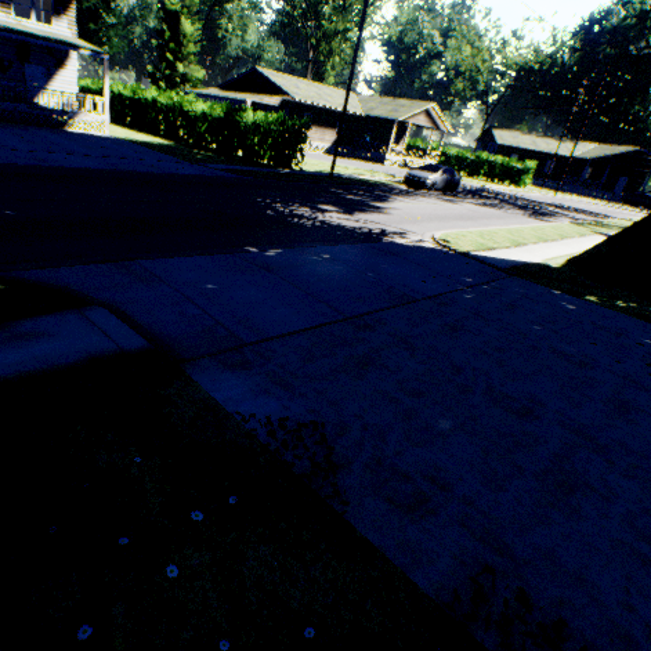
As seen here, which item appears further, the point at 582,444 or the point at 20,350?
the point at 582,444

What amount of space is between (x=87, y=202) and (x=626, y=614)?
1205 centimetres

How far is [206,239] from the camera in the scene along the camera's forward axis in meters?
9.62

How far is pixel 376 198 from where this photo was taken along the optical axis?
2168cm

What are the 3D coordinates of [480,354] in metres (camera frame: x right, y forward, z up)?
(2.33, 7.03, -0.44)

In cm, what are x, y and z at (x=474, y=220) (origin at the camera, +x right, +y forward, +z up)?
(669, 2089, 479)

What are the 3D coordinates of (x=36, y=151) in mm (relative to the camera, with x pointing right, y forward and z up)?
(-11219, 16040, 6756)

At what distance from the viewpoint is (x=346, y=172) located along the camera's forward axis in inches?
1263

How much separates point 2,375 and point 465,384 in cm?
532

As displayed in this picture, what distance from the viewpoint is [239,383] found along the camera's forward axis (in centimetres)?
488

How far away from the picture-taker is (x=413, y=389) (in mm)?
5623

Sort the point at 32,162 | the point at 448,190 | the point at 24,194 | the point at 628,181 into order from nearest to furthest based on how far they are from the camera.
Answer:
the point at 24,194 → the point at 32,162 → the point at 448,190 → the point at 628,181

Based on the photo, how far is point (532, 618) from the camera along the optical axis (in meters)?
3.15

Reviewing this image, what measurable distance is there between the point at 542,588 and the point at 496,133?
71913 millimetres

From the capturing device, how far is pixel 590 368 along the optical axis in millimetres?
7444

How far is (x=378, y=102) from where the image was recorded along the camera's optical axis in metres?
49.6

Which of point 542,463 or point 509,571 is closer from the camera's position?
point 509,571

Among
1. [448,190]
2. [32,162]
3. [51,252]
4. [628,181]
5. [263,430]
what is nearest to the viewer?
[263,430]

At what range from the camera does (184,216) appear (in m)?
11.2

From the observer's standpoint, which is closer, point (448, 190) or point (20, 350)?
point (20, 350)

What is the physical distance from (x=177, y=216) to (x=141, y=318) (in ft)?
20.4

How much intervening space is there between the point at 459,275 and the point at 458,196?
20761 millimetres

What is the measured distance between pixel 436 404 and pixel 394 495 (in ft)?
5.77
